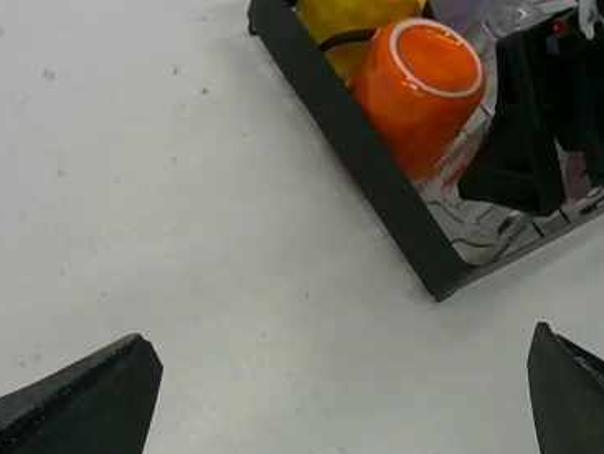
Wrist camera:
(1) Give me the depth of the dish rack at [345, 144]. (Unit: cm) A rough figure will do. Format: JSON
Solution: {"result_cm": 48}
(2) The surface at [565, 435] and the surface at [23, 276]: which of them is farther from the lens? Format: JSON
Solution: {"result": "surface at [23, 276]"}
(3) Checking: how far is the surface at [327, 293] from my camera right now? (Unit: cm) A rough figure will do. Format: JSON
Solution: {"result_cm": 45}
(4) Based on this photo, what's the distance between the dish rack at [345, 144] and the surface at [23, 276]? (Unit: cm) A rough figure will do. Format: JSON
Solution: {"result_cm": 23}
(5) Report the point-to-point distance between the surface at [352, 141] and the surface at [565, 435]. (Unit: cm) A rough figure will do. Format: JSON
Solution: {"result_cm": 37}
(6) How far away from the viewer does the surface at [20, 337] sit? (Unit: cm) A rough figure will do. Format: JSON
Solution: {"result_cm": 38}
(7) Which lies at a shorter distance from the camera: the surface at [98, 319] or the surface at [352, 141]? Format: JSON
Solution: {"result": "surface at [98, 319]"}
